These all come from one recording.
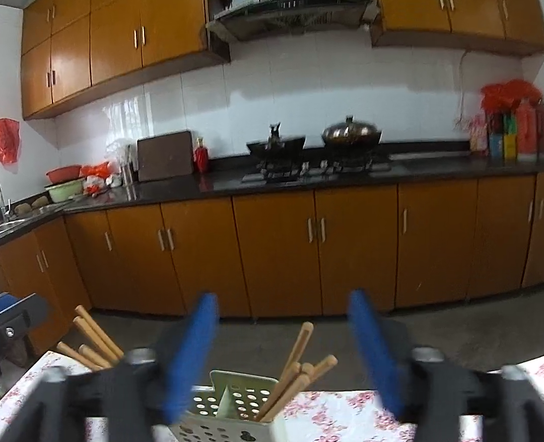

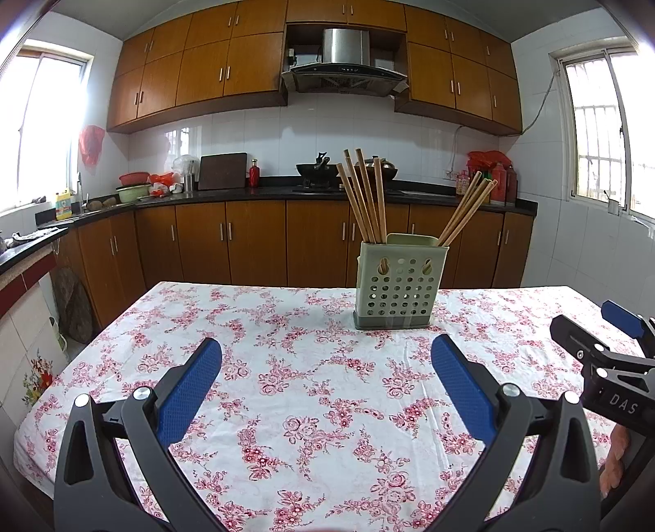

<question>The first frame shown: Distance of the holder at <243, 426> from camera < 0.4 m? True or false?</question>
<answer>true</answer>
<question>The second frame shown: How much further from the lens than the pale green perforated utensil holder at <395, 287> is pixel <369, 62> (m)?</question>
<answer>Roughly 0.99 m farther from the camera.</answer>
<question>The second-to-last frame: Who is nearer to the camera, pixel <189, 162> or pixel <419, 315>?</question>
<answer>Pixel <419, 315> is closer.</answer>
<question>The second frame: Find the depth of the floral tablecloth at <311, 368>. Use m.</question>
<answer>Somewhere near 0.30 m.</answer>
